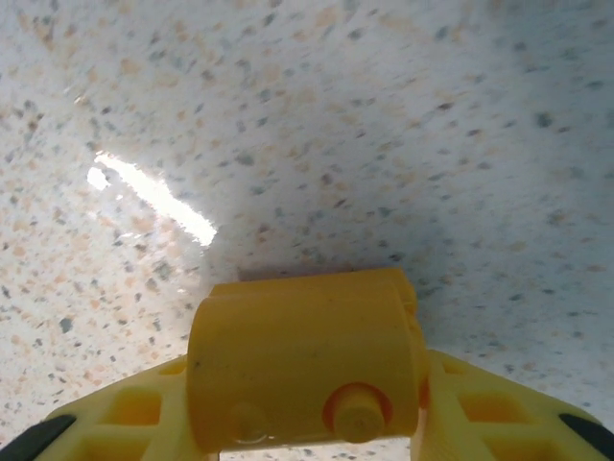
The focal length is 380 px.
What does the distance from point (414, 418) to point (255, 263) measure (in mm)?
54

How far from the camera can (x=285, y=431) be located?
0.232ft

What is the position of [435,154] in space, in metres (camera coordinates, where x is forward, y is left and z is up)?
(0.089, -0.030, 0.019)

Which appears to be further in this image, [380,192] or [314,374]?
[380,192]

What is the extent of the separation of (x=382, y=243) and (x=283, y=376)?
0.04 metres

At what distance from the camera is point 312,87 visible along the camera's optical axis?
86mm

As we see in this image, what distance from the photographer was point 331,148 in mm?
90

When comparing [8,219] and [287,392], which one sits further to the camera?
[8,219]

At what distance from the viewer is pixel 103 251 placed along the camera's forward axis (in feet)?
0.33

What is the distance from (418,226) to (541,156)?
0.107 feet

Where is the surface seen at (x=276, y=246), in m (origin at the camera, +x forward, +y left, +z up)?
(0.098, 0.008, -0.003)

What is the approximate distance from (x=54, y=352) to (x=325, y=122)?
0.340ft

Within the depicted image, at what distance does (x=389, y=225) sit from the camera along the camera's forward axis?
0.311 feet

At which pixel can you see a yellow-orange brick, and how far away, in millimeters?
(299, 335), 72 millimeters

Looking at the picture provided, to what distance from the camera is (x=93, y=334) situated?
10.8 centimetres

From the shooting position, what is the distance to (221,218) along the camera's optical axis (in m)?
0.10

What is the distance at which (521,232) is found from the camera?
0.09 m
